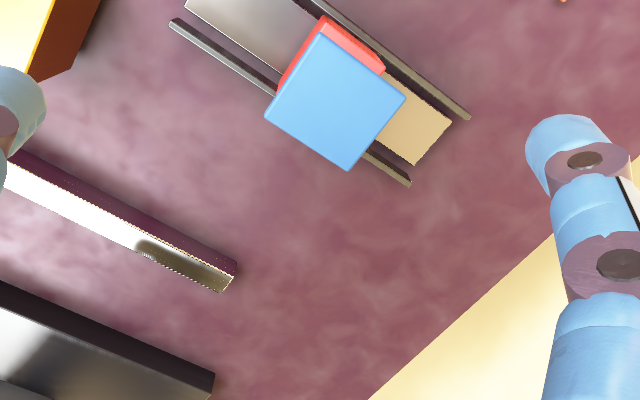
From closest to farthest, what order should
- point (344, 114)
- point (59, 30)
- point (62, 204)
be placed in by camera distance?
point (344, 114) → point (59, 30) → point (62, 204)

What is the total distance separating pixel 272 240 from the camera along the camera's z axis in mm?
427

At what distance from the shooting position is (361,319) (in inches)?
18.85

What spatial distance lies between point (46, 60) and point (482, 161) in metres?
0.347

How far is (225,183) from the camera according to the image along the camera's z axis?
396mm

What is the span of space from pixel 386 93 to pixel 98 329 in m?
0.403

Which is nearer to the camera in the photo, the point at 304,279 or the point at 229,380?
the point at 304,279

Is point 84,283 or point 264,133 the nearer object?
point 264,133

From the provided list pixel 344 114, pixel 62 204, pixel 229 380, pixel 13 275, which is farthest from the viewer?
pixel 229 380

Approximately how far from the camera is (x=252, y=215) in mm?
413

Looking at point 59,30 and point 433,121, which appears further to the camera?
point 433,121

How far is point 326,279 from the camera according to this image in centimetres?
45.1

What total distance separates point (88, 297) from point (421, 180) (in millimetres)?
359

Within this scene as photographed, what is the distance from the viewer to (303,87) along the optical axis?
0.770 feet

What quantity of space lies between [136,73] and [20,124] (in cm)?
27.6

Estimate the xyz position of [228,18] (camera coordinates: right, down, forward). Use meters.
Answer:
(-0.066, -0.132, 0.316)

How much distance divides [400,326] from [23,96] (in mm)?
447

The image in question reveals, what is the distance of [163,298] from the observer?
0.458 m

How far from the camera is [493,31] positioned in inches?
13.41

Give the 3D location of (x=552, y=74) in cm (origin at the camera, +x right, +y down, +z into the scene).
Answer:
(19.1, -10.3, 35.8)

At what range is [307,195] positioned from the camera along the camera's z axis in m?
0.405

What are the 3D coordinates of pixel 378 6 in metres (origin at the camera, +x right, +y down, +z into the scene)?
(0.044, -0.146, 0.330)

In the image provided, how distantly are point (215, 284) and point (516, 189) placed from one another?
29.8 cm
